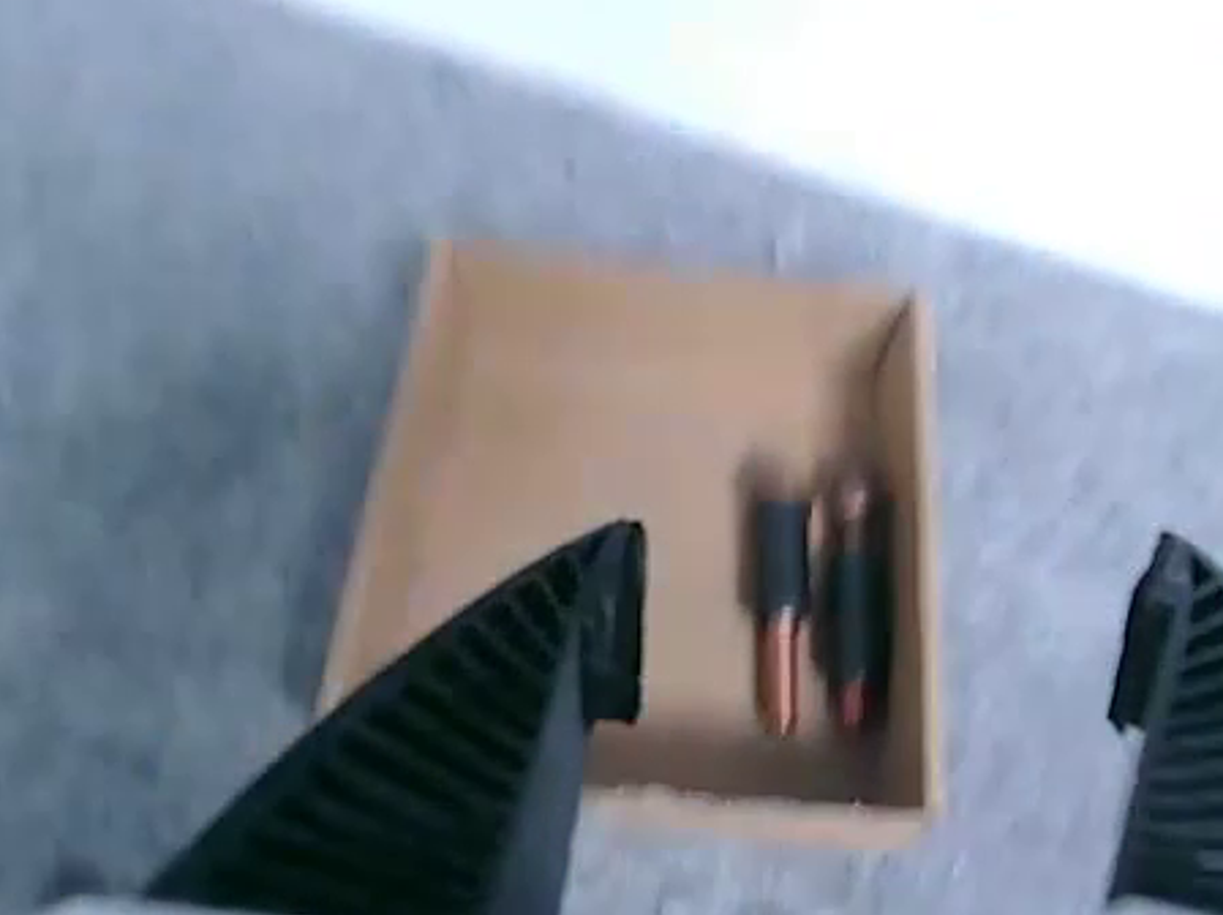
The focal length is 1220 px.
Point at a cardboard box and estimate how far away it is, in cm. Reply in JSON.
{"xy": [578, 393], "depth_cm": 39.7}
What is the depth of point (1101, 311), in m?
0.435
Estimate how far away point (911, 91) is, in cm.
41.2
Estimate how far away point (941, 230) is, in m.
0.450
